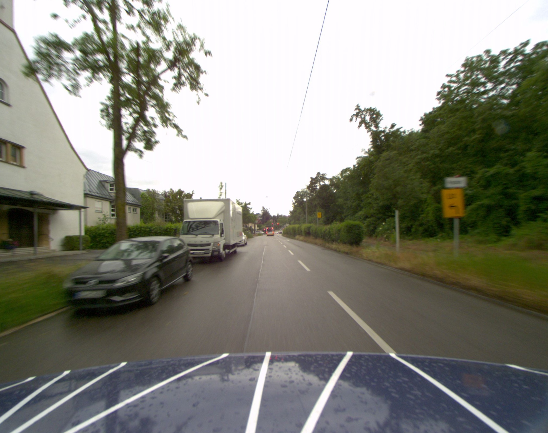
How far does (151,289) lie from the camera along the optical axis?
5.06 meters

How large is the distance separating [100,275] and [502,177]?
18.9 metres

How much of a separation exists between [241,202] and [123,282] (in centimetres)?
4605

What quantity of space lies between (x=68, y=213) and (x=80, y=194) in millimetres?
1981

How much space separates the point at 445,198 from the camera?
7.60 m

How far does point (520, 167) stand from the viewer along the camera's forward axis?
13.6 m

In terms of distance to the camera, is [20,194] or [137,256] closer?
[137,256]

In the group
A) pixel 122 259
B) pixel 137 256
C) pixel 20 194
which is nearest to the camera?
pixel 122 259

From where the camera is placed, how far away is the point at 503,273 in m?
5.43

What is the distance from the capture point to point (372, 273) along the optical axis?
29.3 ft

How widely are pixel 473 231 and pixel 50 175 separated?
28536 mm

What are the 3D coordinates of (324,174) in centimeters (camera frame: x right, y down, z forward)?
(849, -694, 4136)

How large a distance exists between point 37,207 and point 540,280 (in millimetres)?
20245

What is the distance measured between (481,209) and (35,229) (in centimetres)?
2435

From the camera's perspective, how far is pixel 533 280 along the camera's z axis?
4.81m

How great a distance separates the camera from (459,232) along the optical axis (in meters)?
16.5

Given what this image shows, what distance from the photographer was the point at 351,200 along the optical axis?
1488 inches

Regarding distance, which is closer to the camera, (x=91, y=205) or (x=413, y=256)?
(x=413, y=256)

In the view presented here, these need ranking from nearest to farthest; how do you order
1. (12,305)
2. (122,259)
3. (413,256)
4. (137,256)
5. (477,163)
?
(12,305), (122,259), (137,256), (413,256), (477,163)

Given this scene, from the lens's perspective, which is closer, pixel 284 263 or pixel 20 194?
pixel 284 263

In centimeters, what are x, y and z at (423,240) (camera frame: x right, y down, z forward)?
(1158, 188, 1892)

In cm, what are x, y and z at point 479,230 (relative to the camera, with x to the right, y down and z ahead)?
(1177, 87, 1408)

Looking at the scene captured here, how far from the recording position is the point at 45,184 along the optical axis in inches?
615
